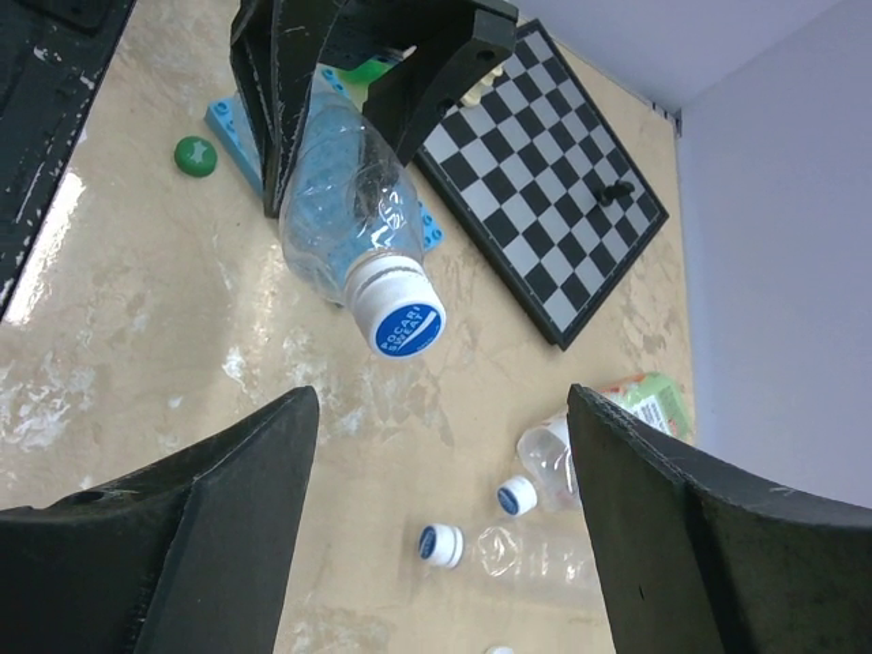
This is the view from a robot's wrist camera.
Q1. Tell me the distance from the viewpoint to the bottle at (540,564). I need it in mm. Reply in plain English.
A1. I'd estimate 425 mm.

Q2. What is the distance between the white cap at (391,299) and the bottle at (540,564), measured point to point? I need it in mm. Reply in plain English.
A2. About 327 mm, straight-line.

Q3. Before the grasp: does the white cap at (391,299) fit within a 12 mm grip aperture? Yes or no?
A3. no

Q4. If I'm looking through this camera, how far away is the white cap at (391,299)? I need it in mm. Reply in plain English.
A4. 180 mm, roughly.

